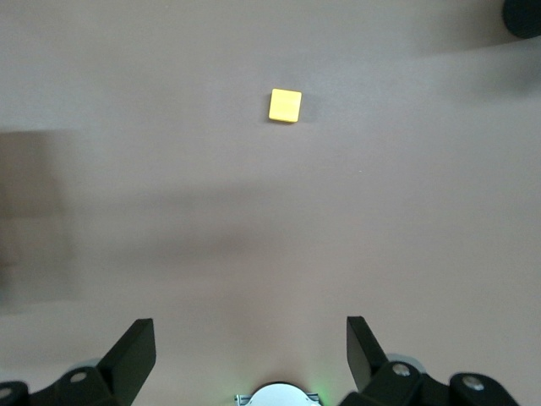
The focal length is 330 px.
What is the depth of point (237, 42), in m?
0.576
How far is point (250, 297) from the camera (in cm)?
67.8
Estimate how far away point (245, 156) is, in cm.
61.7
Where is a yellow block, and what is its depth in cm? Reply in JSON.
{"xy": [284, 101], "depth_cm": 55.6}
